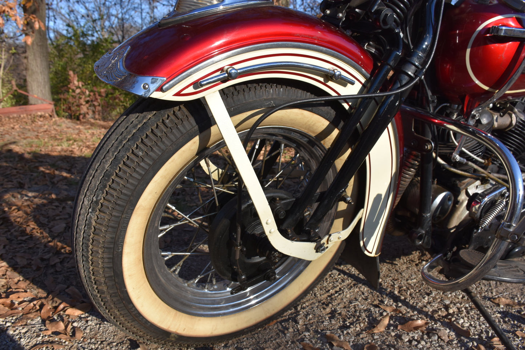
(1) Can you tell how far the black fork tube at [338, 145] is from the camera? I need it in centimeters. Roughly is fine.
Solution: 129 cm
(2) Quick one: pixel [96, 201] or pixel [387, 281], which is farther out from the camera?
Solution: pixel [387, 281]
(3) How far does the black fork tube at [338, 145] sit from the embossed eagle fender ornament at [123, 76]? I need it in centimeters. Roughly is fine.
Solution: 55 cm
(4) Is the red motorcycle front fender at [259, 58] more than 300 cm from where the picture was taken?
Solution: no
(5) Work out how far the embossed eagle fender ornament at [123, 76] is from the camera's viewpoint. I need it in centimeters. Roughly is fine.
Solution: 112 cm
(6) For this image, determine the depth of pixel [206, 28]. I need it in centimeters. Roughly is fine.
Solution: 114 cm
